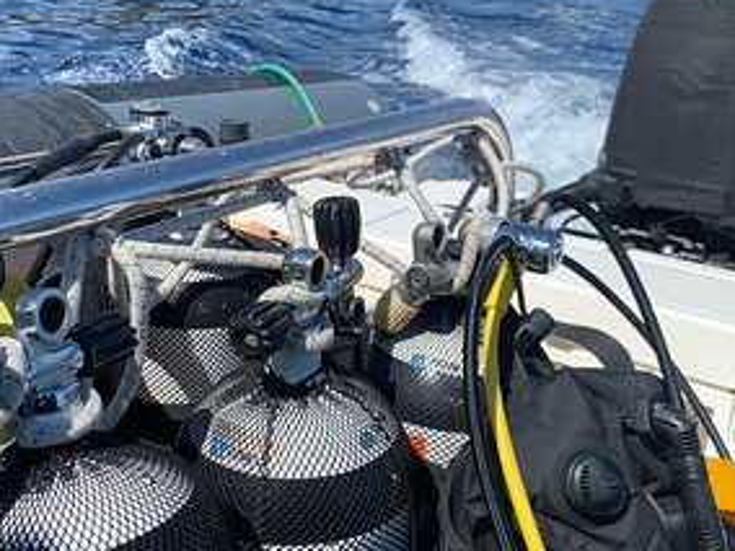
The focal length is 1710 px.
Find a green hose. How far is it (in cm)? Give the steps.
Location: (293, 86)
Opposite edges: (262, 63), (319, 117)
Span in pixels = sqrt((319 - 262)^2 + (117 - 63)^2) = 79 px
Physical span: about 13.8 cm
Distance = focal length * physical span / span in pixels = 1710 * 13.8 / 79 = 298.7 cm
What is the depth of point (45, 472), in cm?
128.2
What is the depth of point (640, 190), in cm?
276.9
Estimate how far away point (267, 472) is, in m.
1.434
